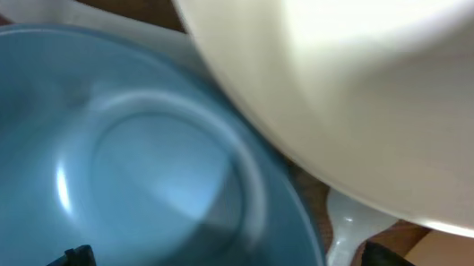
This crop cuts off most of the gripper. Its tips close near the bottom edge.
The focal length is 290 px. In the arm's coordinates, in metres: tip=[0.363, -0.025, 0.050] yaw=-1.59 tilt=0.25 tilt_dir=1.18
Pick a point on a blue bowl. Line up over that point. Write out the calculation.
Blue bowl: at (101, 152)
Where the gripper would land: (247, 189)
Gap right in the image ≈ -0.085 m
Gap up in the image ≈ 0.010 m
Image right, in the arm's axes = (cos(yaw), sin(yaw)) = (cos(-1.59), sin(-1.59)) = (-0.019, -1.000)
Image up, in the arm's axes = (-sin(yaw), cos(yaw)) = (1.000, -0.019)
Move = gap right × image right + gap up × image up = -0.085 × (-0.019, -1.000) + 0.010 × (1.000, -0.019) = (0.012, 0.085) m
New position = tip + move = (0.363, -0.025) + (0.012, 0.085) = (0.375, 0.060) m
Length of the move = √(0.012² + 0.085²) = 0.086 m
Lined up to begin with (within 0.02 m)? 0.086 ≥ 0.02, so no
